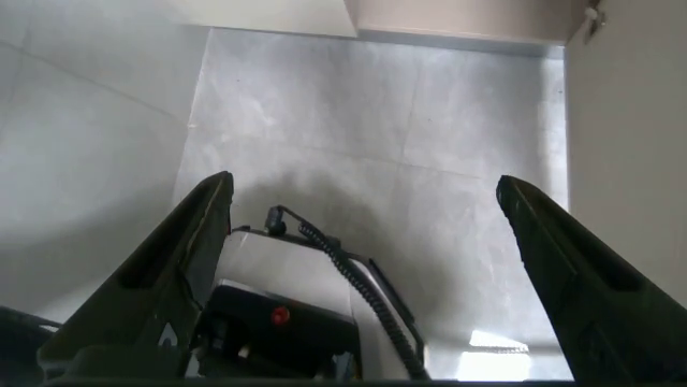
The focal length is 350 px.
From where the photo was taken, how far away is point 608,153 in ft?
1.449

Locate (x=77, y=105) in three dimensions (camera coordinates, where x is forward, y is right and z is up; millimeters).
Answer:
(613, -468, 155)

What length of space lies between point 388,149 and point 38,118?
0.629m

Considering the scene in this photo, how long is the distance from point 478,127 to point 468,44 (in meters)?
0.164

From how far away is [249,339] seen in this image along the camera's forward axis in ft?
1.860

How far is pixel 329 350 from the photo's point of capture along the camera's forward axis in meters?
0.536

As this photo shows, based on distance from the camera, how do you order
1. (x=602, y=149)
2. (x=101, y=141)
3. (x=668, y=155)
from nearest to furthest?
(x=668, y=155), (x=602, y=149), (x=101, y=141)

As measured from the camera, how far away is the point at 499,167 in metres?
0.714

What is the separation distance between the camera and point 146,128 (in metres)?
0.768

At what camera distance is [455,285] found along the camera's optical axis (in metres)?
0.731

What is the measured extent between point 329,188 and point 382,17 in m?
0.365

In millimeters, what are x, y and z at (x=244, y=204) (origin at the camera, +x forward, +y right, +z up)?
(859, -241, -28)

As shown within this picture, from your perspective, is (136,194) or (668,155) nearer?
(668,155)

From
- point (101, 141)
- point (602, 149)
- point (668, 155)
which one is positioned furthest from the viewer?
point (101, 141)

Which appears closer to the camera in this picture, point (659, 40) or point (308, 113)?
point (659, 40)

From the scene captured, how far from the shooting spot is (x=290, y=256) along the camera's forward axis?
0.564 m

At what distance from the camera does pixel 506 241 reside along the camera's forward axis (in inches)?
27.67

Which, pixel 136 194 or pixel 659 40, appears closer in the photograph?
pixel 659 40

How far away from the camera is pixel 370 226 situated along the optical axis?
30.55 inches

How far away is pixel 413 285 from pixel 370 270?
25.6 centimetres

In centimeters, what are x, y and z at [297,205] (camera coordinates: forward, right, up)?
(82.1, -10.5, -2.9)

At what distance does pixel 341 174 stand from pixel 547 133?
42.8 centimetres

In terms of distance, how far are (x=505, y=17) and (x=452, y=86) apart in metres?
0.167
